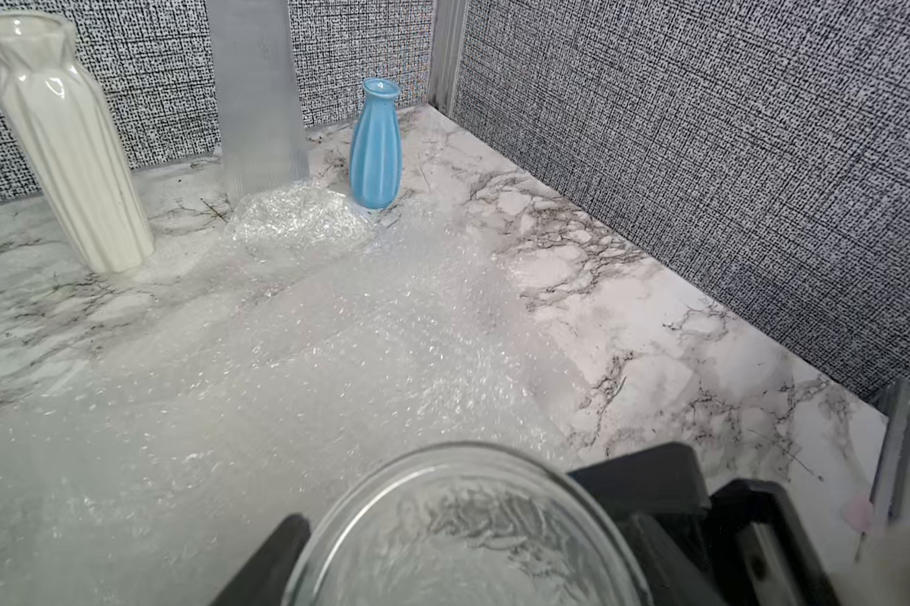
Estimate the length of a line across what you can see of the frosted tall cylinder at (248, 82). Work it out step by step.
Actual size ≈ 7.4 cm
Edge pixels: (215, 87), (295, 77)
Apparent size = √((295 − 215)² + (87 − 77)²) = 81 px
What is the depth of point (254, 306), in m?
0.389
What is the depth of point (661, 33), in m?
0.514
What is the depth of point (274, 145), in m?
0.450
